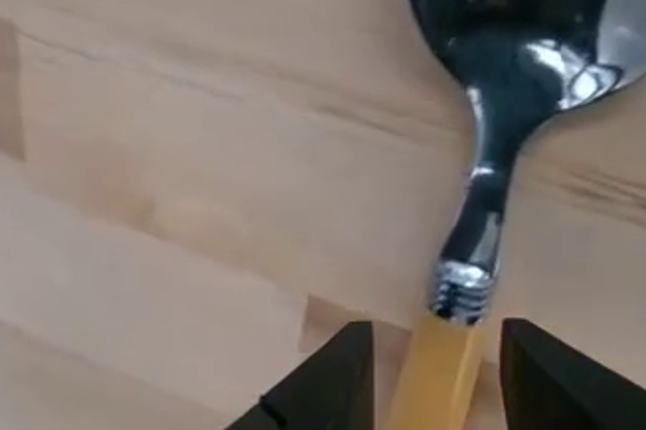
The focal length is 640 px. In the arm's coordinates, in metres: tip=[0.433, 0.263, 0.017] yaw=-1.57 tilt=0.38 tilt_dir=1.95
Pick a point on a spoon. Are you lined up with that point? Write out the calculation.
Spoon: pixel (475, 255)
Spot straight below the gripper: (463, 306)
Offset right in the picture ≈ 0.001 m
Offset up in the picture ≈ 0.010 m
Picture right, in the arm's axes = (cos(yaw), sin(yaw)) = (cos(-1.57), sin(-1.57)) = (0.001, -1.000)
Picture up, in the arm's axes = (-sin(yaw), cos(yaw)) = (1.000, 0.001)
Move = offset right × picture right + offset up × picture up = 0.001 × (0.001, -1.000) + 0.010 × (1.000, 0.001) = (0.010, -0.001) m
Target = tip + move = (0.433, 0.263) + (0.010, -0.001) = (0.443, 0.262) m
Distance to move = √(0.010² + (-0.001)²) = 0.010 m
Lined up (within 0.02 m)? 0.010 < 0.02, so yes
